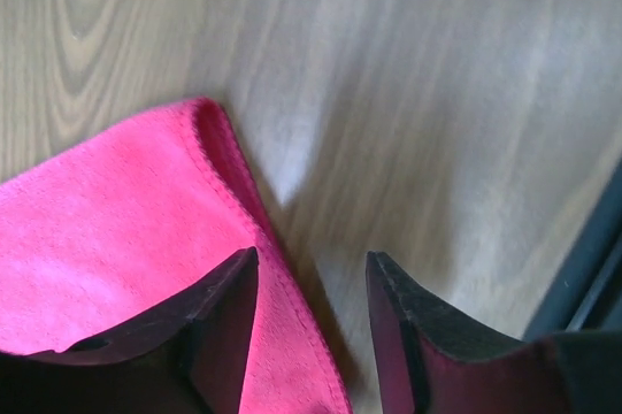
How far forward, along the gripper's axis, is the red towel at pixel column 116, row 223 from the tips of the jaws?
2.3 centimeters
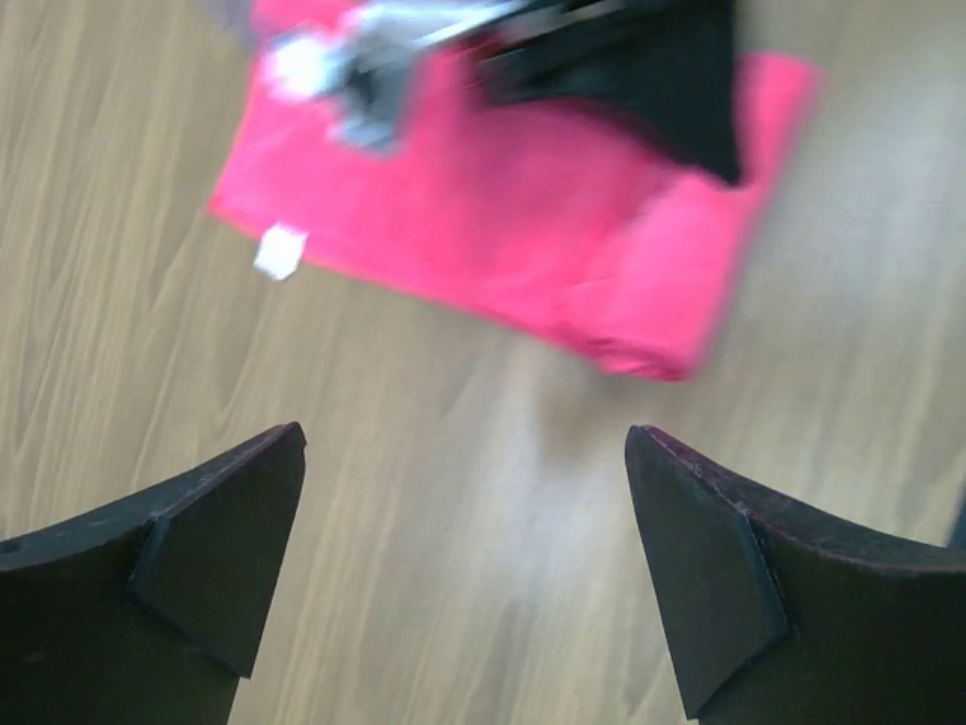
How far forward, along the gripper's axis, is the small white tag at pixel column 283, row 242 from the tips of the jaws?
20.3 centimeters
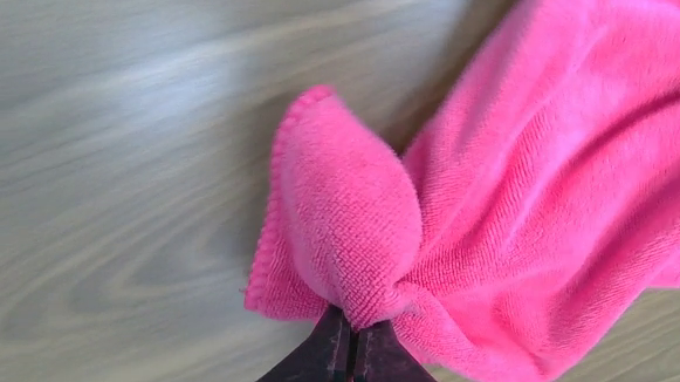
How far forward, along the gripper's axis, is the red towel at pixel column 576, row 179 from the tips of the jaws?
4.4 centimeters
